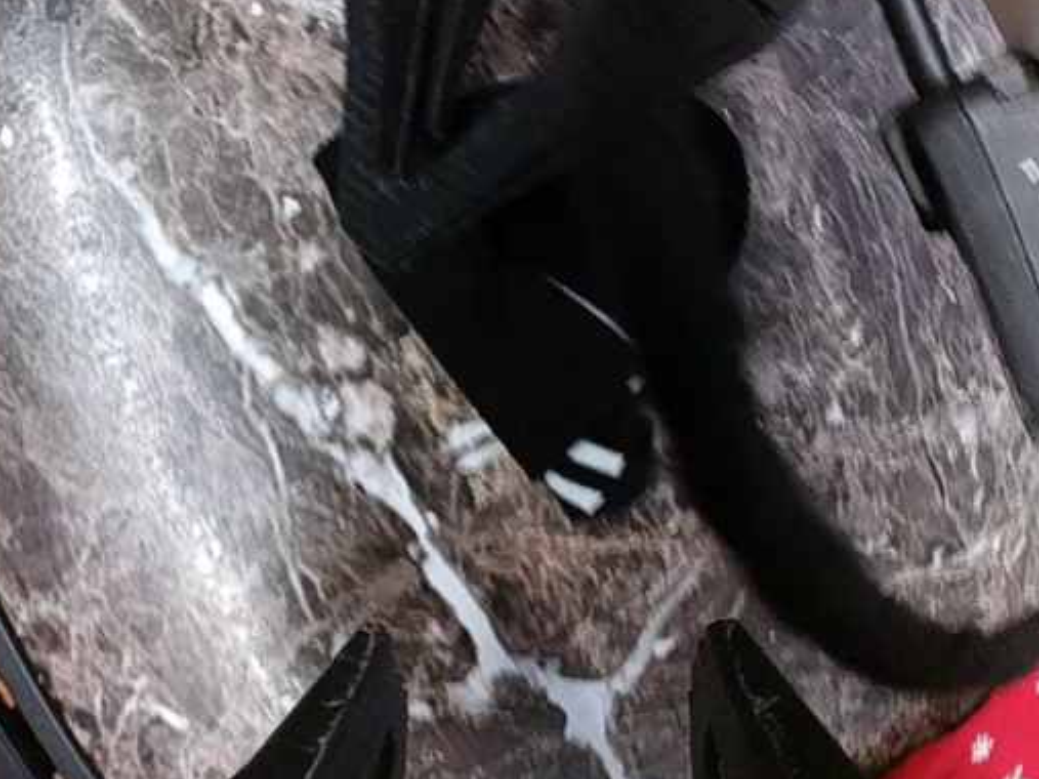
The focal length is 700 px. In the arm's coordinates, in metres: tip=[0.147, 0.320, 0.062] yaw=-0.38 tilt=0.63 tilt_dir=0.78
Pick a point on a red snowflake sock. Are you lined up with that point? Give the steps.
Red snowflake sock: at (1007, 769)
Where the gripper would land if lowered straight down: (480, 610)
Error right in the picture ~ 0.180 m
Error up in the picture ~ -0.089 m
Picture right, in the arm's axes = (cos(yaw), sin(yaw)) = (cos(-0.38), sin(-0.38)) = (0.929, -0.371)
Picture up, in the arm's axes = (-sin(yaw), cos(yaw)) = (0.371, 0.929)
Move = error right * picture right + error up * picture up = 0.180 * (0.929, -0.371) + (-0.089) * (0.371, 0.929) = (0.134, -0.149) m
New position = tip + move = (0.147, 0.320) + (0.134, -0.149) = (0.281, 0.171) m
Distance to move = sqrt(0.134**2 + (-0.149)**2) = 0.200 m
Lined up (within 0.02 m)? 0.200 >= 0.02, so no
